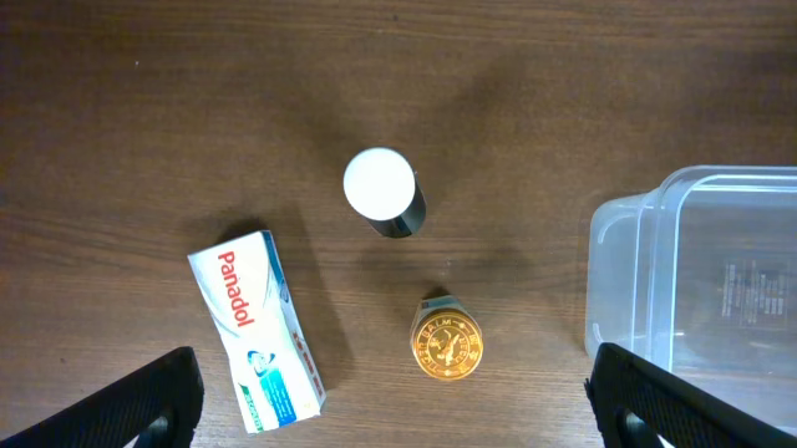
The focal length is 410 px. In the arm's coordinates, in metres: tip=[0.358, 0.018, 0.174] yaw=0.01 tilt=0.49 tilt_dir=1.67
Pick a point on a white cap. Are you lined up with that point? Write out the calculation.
White cap: pixel (380, 176)
Going straight down, the gripper lands at: (410, 281)
Gap right in the picture ≈ -0.010 m
Gap up in the picture ≈ 0.056 m
Picture right, in the arm's axes = (cos(yaw), sin(yaw)) = (cos(0.01), sin(0.01)) = (1.000, 0.010)
Picture up, in the arm's axes = (-sin(yaw), cos(yaw)) = (-0.010, 1.000)
Move = gap right × picture right + gap up × picture up = -0.010 × (1.000, 0.010) + 0.056 × (-0.010, 1.000) = (-0.011, 0.056) m
New position = tip + move = (0.358, 0.018) + (-0.011, 0.056) = (0.347, 0.074) m
Length of the move = √((-0.011)² + 0.056²) = 0.057 m
Lined up (within 0.02 m)? 0.057 ≥ 0.02, so no
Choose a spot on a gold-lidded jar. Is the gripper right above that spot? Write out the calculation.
Gold-lidded jar: pixel (446, 342)
Going straight down, the gripper lands at: (410, 281)
Gap right in the picture ≈ 0.022 m
Gap up in the picture ≈ -0.027 m
Picture right, in the arm's axes = (cos(yaw), sin(yaw)) = (cos(0.01), sin(0.01)) = (1.000, 0.010)
Picture up, in the arm's axes = (-sin(yaw), cos(yaw)) = (-0.010, 1.000)
Move = gap right × picture right + gap up × picture up = 0.022 × (1.000, 0.010) + (-0.027) × (-0.010, 1.000) = (0.022, -0.027) m
New position = tip + move = (0.358, 0.018) + (0.022, -0.027) = (0.380, -0.009) m
Length of the move = √(0.022² + (-0.027)²) = 0.035 m
Lined up (within 0.02 m)? 0.035 ≥ 0.02, so no
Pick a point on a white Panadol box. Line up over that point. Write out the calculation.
White Panadol box: pixel (237, 268)
Going straight down, the gripper lands at: (410, 281)
Gap right in the picture ≈ -0.107 m
Gap up in the picture ≈ 0.011 m
Picture right, in the arm's axes = (cos(yaw), sin(yaw)) = (cos(0.01), sin(0.01)) = (1.000, 0.010)
Picture up, in the arm's axes = (-sin(yaw), cos(yaw)) = (-0.010, 1.000)
Move = gap right × picture right + gap up × picture up = -0.107 × (1.000, 0.010) + 0.011 × (-0.010, 1.000) = (-0.107, 0.010) m
New position = tip + move = (0.358, 0.018) + (-0.107, 0.010) = (0.251, 0.028) m
Length of the move = √((-0.107)² + 0.010²) = 0.107 m
Lined up before moving (within 0.02 m)? 0.107 ≥ 0.02, so no
